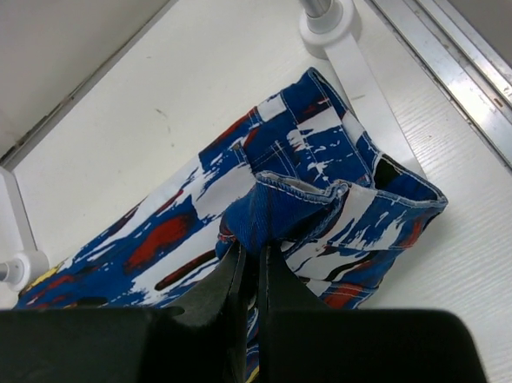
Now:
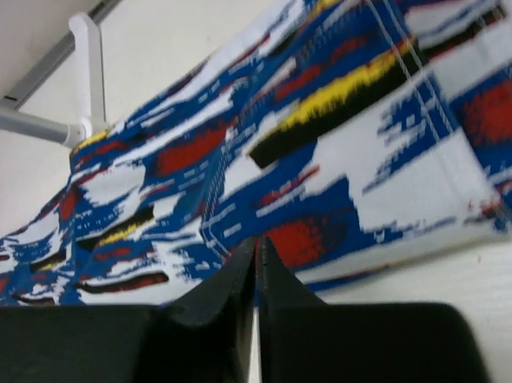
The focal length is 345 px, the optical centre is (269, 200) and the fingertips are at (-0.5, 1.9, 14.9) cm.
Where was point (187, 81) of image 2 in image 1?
[123, 223]
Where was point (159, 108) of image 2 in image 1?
[102, 246]
